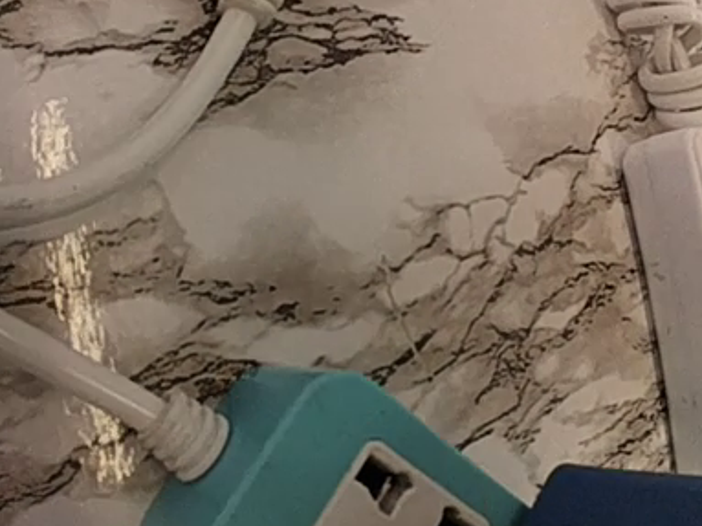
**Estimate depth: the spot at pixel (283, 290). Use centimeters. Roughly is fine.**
Maybe 13 centimeters.

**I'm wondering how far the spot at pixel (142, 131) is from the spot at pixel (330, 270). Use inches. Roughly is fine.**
About 2 inches, straight-line.

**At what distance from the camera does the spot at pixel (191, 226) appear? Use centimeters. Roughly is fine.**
It's 12 centimeters away.

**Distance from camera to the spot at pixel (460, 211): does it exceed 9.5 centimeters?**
Yes

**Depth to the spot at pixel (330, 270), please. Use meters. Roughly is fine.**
Roughly 0.13 meters.

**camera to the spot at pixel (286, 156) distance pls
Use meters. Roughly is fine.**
0.13 meters.

